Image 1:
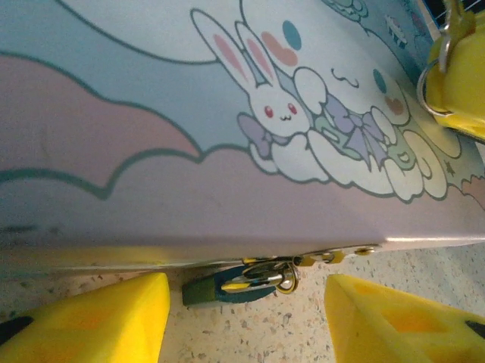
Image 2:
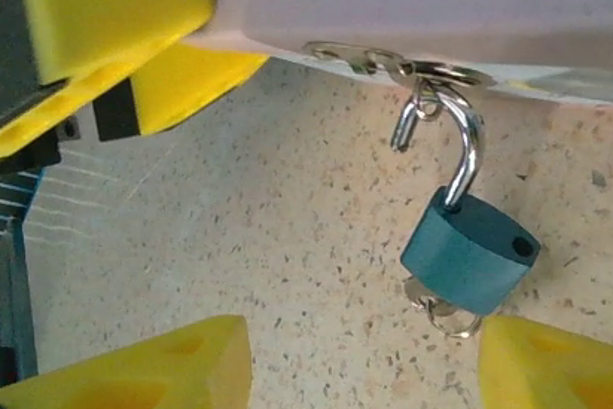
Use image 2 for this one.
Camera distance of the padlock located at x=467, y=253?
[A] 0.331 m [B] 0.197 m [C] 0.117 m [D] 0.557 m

[C]

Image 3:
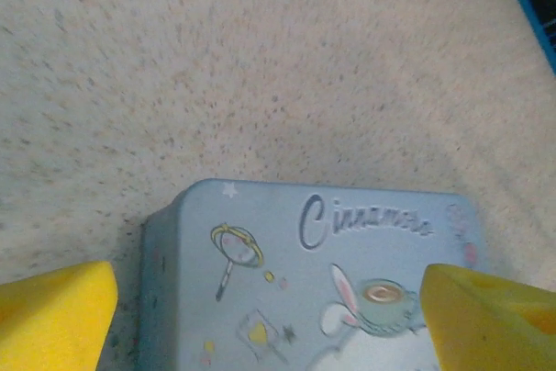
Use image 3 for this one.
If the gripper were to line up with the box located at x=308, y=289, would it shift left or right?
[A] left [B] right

[B]

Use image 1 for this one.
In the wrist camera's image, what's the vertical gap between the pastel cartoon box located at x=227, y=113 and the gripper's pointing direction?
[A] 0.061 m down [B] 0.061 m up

[B]

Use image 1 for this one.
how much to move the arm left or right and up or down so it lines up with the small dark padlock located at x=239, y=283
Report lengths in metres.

0.002 m to the left; 0.006 m up

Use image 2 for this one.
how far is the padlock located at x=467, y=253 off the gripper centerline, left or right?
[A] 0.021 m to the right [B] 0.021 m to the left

[A]

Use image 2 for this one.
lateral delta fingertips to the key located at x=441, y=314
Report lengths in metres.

0.020 m to the right

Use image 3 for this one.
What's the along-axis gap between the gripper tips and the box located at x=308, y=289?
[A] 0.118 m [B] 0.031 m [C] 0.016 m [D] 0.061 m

[B]

